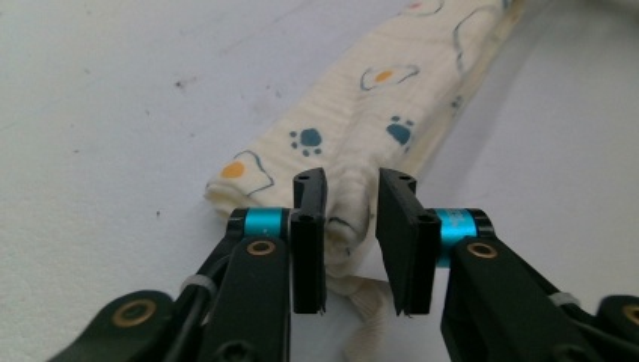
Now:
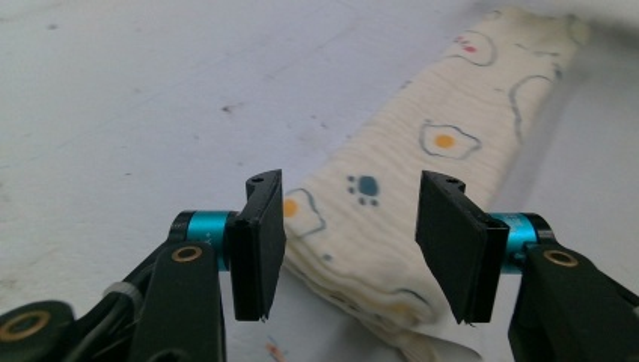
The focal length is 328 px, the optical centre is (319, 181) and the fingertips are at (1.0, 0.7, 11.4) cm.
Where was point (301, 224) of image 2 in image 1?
[249, 183]
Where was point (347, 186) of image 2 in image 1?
[290, 141]
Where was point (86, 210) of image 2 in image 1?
[32, 187]
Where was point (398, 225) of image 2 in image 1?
[342, 166]
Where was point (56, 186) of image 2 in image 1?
[1, 166]
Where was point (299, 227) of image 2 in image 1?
[247, 185]
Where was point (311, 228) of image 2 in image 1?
[260, 186]
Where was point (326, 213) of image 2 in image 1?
[273, 171]
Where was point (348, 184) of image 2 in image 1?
[291, 140]
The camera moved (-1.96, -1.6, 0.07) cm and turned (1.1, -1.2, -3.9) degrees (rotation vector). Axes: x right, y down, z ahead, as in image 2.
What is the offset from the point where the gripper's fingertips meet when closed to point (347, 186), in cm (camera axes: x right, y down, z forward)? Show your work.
Match in image 1: (290, 141)
Lens distortion: small
Without the rotation = (290, 141) rotated by (-1.1, 1.2, 3.9) degrees = (300, 146)
Parallax in x = 300 - 347 = -47 px
Pixels from centre = 300 - 319 = -19 px
Depth = (focal length * move right - pixels from centre * move ahead) / parallax = (328 * (-1.96) - (-19) * 0.07) / (-47) = (-642.88 - (-1.33)) / (-47) = -641.55 / (-47) = 13.6 cm
Right of the camera = (x - centre x) * depth / focal length = (347 - 319) * 13.6 / 328 = 1.2 cm
Down from the camera = (y - centre y) * depth / focal length = (186 - 181) * 13.6 / 328 = 0.2 cm
From the fingertips = (right, down, depth) - fingertips = (1.2, 0.2, 13.6) - (1.0, 0.7, 11.4) = (0.2, -0.5, 2.2) cm
Between the fingers? no
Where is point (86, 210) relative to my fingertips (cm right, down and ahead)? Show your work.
Match in image 1: (32, 187)
Lens distortion: small
Without the rotation = (32, 187) rotated by (-1.1, 1.2, 3.9) degrees = (44, 174)
Parallax in x = 44 - 86 = -42 px
Pixels from centre = 44 - 319 = -275 px
Depth = (focal length * move right - pixels from centre * move ahead) / parallax = (328 * (-1.96) - (-275) * 0.07) / (-42) = (-642.88 - (-19.25)) / (-42) = -623.63 / (-42) = 14.8 cm
Right of the camera = (x - centre x) * depth / focal length = (86 - 319) * 14.8 / 328 = -10.5 cm
Down from the camera = (y - centre y) * depth / focal length = (210 - 181) * 14.8 / 328 = 1.3 cm
From the fingertips = (right, down, depth) - fingertips = (-10.5, 1.3, 14.8) - (1.0, 0.7, 11.4) = (-11.5, 0.6, 3.4) cm
Between the fingers? no
